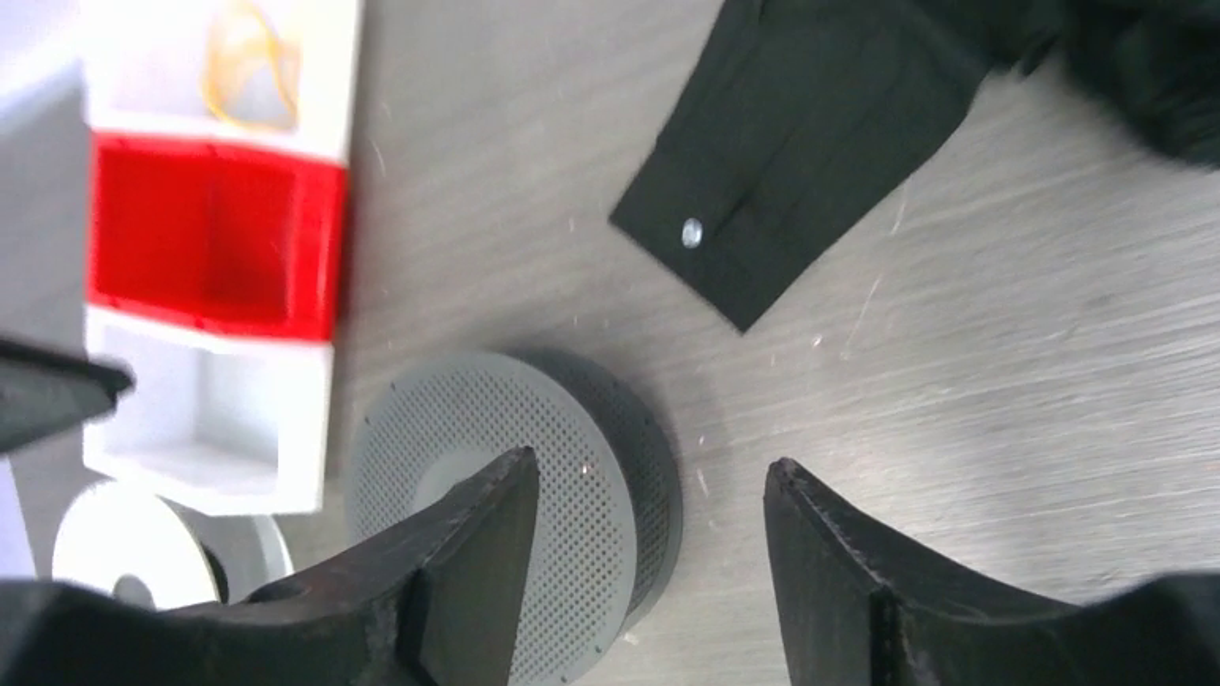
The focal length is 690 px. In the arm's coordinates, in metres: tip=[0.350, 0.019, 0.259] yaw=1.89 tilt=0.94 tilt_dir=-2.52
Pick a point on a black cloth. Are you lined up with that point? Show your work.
Black cloth: at (830, 90)
Where the gripper would land if lowered straight down: (820, 421)
Offset right in the image: about 0.009 m
Offset up in the image: about 0.172 m
Image right, in the arm's axes = (cos(yaw), sin(yaw)) = (cos(1.89), sin(1.89)) = (-0.314, 0.949)
Image up, in the arm's axes = (-sin(yaw), cos(yaw)) = (-0.949, -0.314)
Move = offset right * image right + offset up * image up = 0.009 * (-0.314, 0.949) + 0.172 * (-0.949, -0.314) = (-0.166, -0.045) m
Target = tip + move = (0.350, 0.019) + (-0.166, -0.045) = (0.184, -0.026) m
Length of the move = sqrt((-0.166)^2 + (-0.045)^2) = 0.172 m
Lined up (within 0.02 m)? 0.172 >= 0.02, so no
